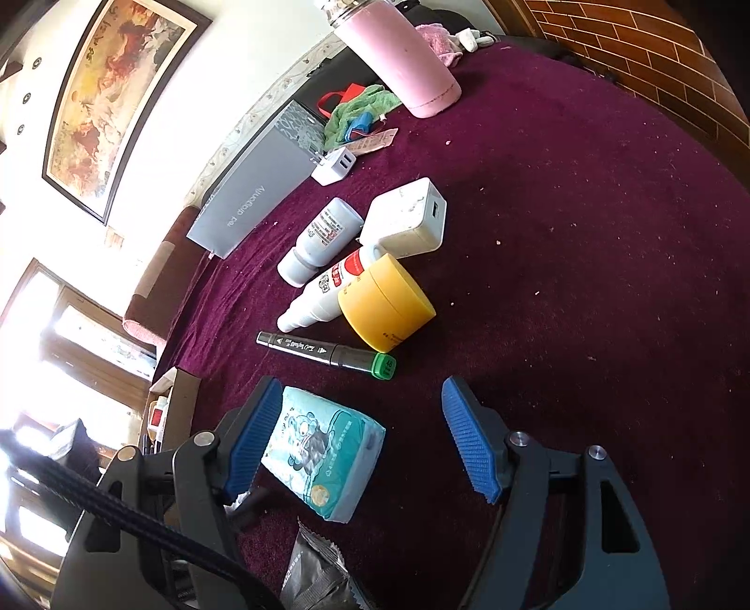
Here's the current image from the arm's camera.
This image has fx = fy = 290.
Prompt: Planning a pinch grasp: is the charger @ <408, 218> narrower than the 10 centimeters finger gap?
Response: Yes

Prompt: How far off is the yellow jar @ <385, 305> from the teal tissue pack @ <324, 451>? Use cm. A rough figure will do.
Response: 7

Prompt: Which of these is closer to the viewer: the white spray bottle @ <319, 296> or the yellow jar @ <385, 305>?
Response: yellow jar

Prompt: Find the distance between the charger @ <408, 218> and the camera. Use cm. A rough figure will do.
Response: 16

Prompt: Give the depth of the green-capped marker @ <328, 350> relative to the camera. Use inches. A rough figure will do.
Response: 6

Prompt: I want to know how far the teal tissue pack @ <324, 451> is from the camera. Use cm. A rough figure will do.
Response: 12

